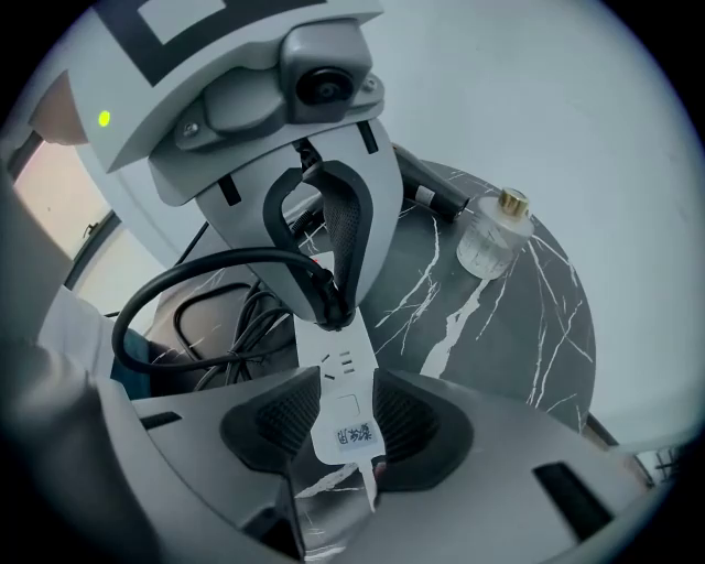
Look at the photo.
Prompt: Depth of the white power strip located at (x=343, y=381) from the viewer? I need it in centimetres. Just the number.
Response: 10.3

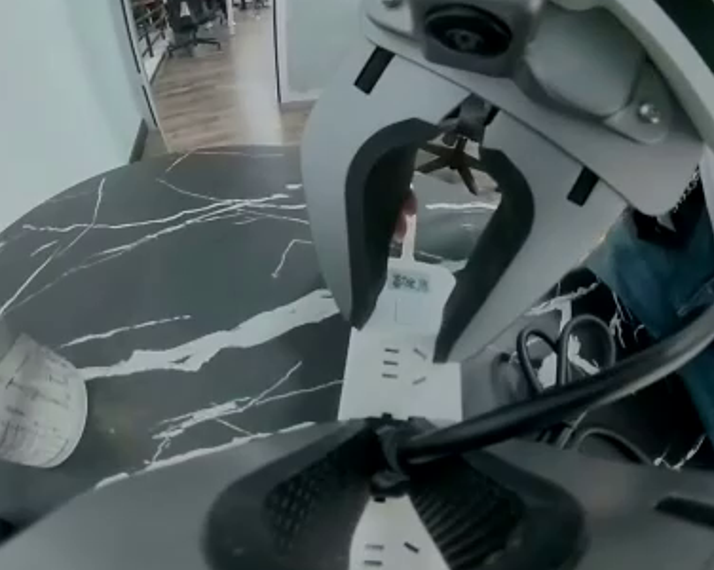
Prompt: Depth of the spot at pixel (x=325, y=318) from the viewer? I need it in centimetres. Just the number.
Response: 17.2

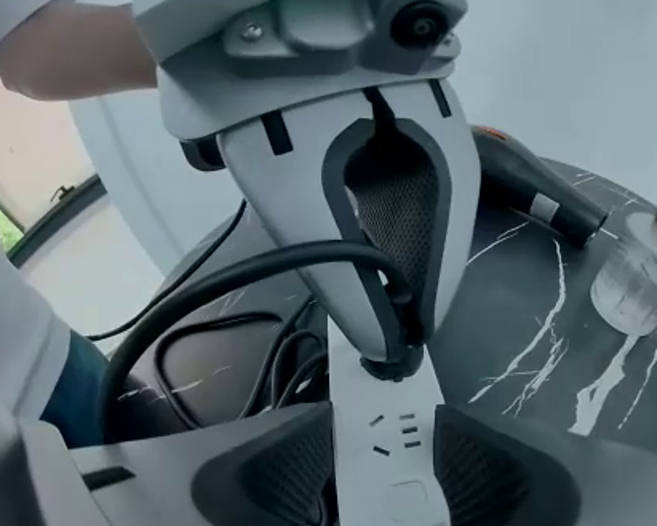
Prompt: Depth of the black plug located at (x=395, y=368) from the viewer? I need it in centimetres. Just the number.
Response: 9.5

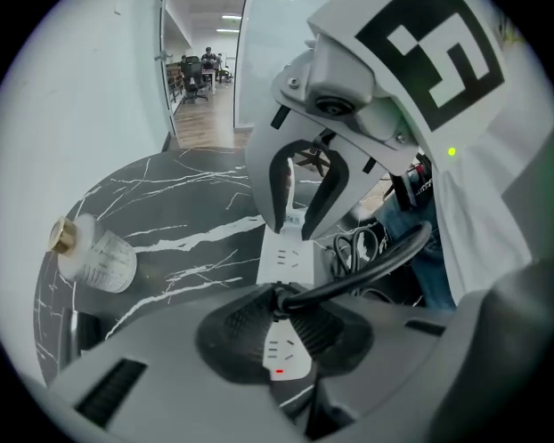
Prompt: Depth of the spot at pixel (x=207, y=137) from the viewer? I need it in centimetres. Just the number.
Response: 148.7

